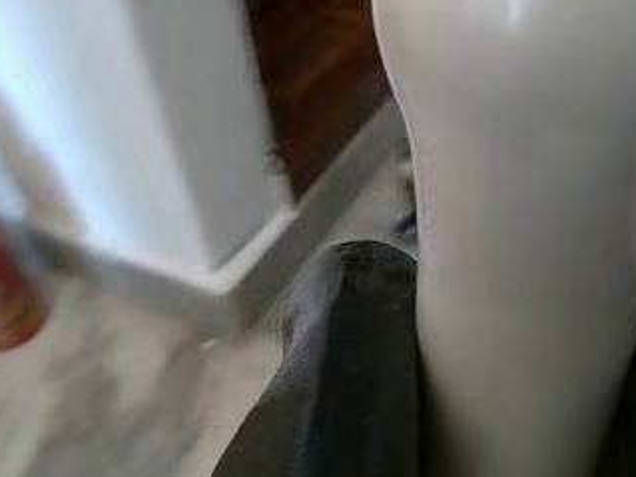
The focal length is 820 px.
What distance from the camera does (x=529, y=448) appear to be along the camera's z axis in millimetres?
72

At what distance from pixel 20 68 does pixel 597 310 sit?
917 millimetres

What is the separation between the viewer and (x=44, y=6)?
0.82 meters

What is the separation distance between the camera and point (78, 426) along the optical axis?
3.234ft

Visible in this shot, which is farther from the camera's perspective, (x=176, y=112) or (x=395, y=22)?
(x=176, y=112)

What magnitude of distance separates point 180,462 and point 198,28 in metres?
0.47

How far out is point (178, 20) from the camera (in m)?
0.82

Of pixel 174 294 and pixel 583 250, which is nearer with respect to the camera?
pixel 583 250

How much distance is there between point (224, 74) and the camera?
87.9 cm

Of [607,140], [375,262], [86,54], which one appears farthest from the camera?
[86,54]

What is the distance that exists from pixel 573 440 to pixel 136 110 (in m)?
0.81

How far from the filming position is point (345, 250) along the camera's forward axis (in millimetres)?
85

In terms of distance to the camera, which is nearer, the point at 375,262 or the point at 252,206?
the point at 375,262

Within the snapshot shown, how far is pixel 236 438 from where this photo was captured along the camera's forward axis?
0.227 ft

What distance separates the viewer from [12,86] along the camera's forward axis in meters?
0.93

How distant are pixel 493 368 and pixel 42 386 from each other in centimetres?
104.1

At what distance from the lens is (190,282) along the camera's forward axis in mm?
992

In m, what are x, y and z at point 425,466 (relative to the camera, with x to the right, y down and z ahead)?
(0.011, 0.023, 0.080)

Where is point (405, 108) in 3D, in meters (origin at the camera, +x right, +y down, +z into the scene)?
(0.007, -0.010, 0.063)

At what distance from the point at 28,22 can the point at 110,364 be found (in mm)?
418

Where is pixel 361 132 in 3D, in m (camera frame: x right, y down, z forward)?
(0.063, -0.146, 1.115)

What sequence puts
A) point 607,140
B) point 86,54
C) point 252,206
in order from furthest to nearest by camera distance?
point 252,206, point 86,54, point 607,140

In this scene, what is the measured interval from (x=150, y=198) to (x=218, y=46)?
0.19 meters
